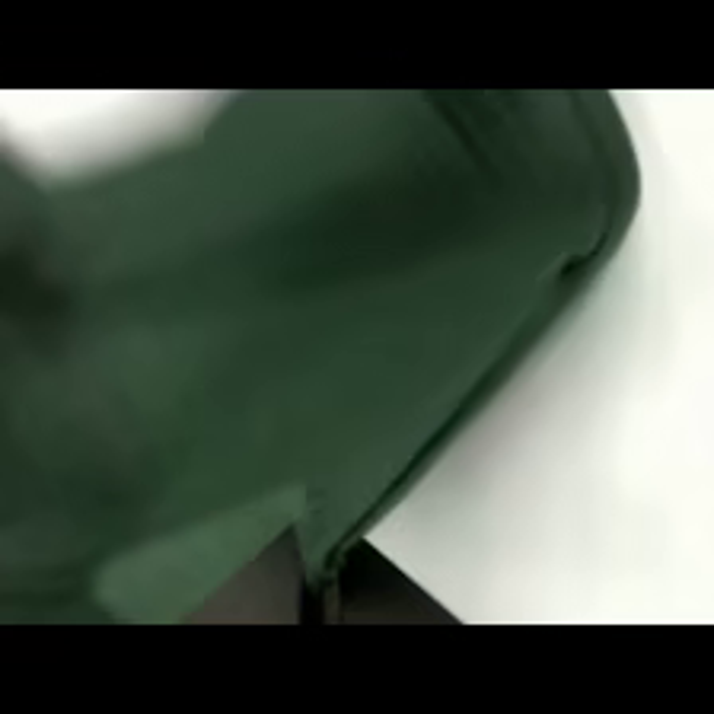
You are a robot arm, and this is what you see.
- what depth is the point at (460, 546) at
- around 0.374 m
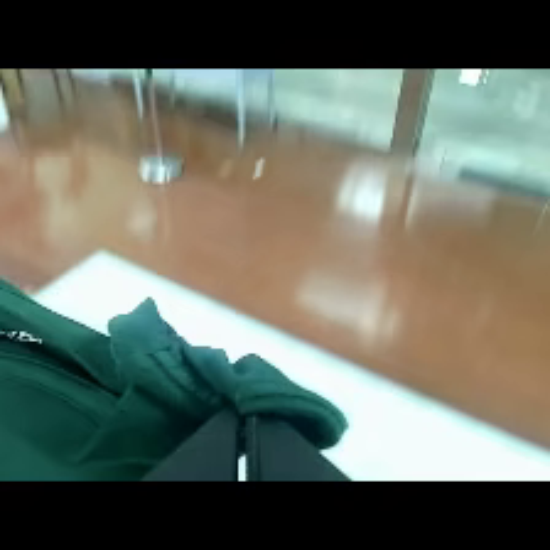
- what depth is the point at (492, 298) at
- around 1.219 m
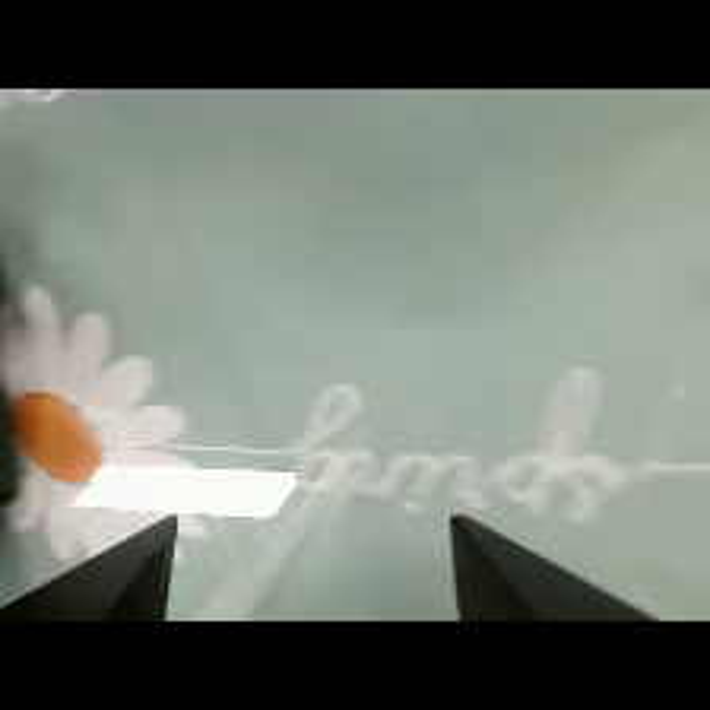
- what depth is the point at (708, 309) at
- around 0.181 m
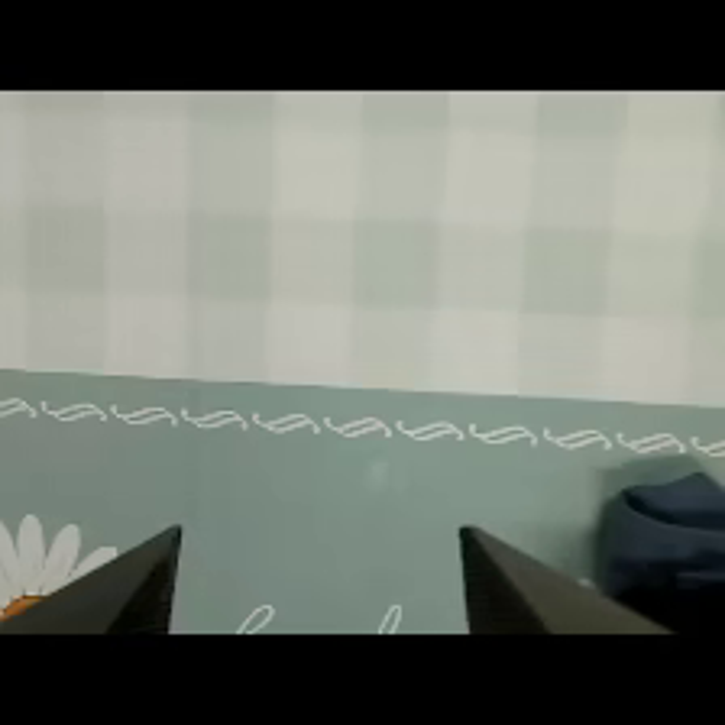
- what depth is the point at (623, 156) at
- around 0.354 m
